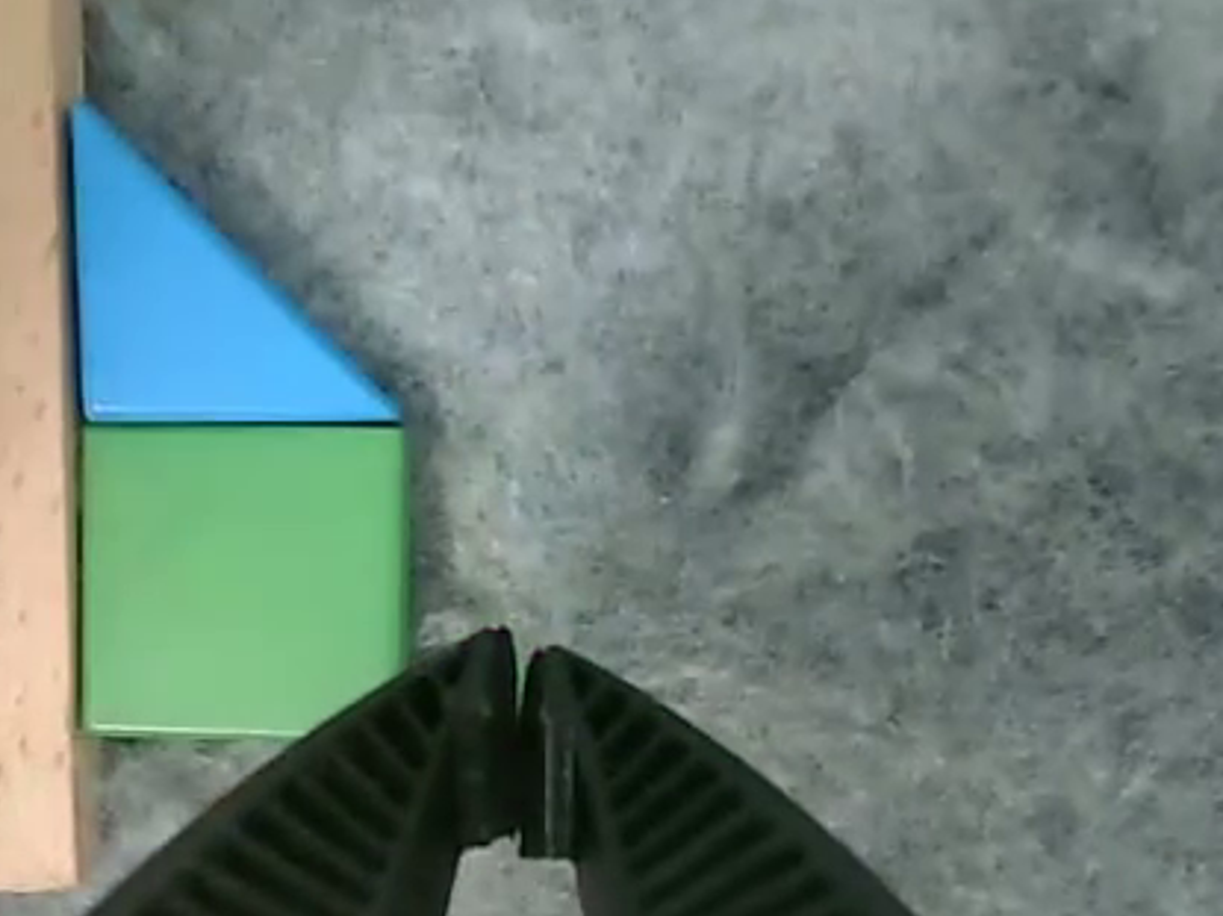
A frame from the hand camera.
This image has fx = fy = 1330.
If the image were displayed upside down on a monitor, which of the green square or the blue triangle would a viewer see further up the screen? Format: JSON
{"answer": "the green square"}
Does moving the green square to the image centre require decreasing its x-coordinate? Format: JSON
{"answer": "no"}
